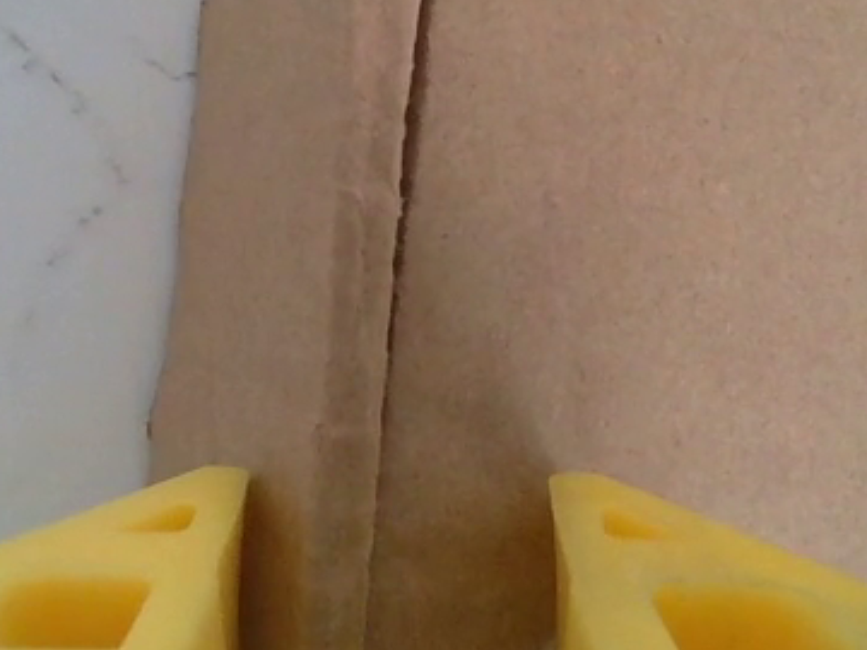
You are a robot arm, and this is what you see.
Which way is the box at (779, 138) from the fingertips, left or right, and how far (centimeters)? 5.4 cm right.
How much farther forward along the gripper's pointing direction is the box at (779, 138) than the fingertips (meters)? About 0.056 m.
